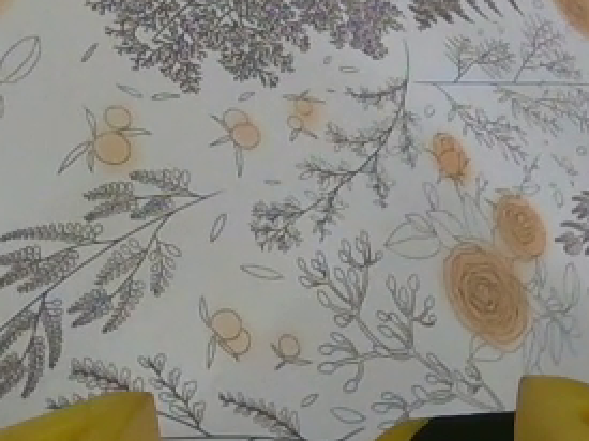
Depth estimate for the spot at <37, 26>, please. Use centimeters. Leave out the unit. 24.7
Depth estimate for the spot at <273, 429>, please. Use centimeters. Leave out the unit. 23.2
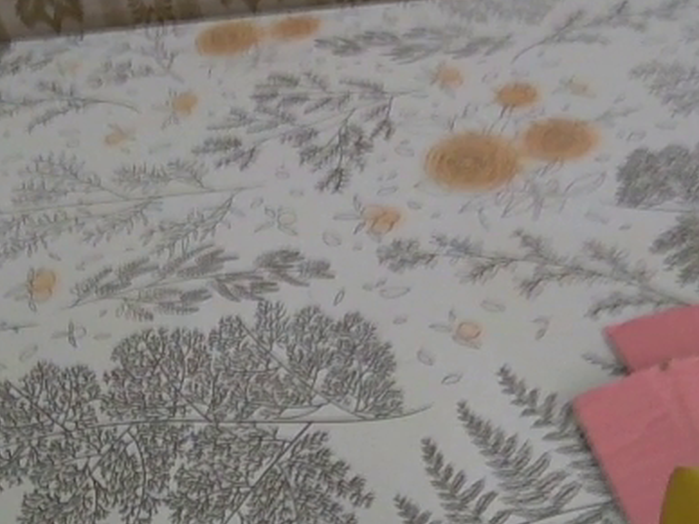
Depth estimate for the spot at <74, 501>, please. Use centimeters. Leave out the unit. 22.1
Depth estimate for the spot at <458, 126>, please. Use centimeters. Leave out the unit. 33.7
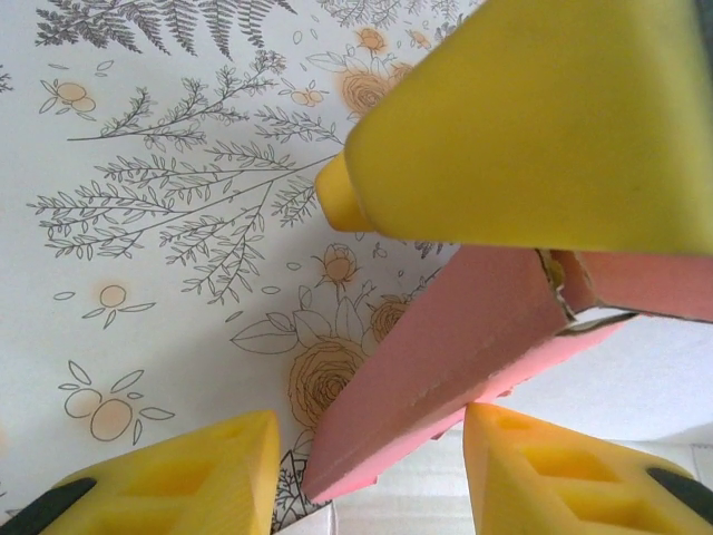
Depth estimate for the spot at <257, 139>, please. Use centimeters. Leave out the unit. 21.0
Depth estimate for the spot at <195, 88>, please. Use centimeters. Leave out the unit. 20.9
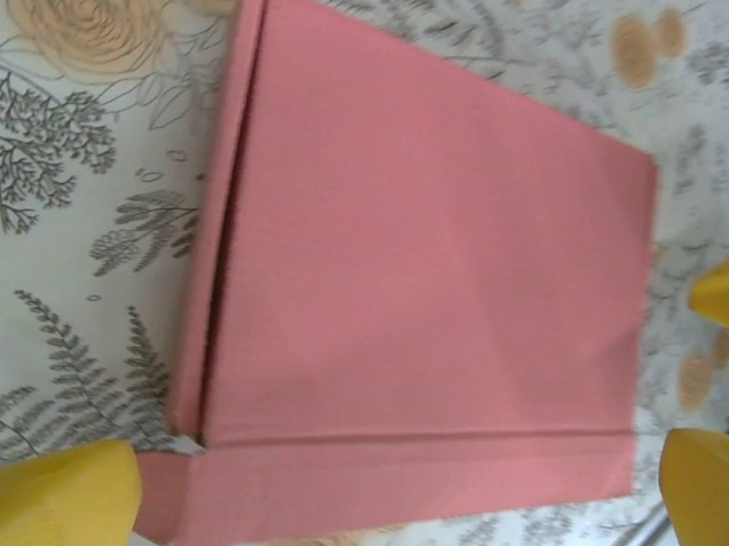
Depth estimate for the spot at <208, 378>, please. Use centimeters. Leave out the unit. 13.9
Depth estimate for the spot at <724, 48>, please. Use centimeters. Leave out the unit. 32.1
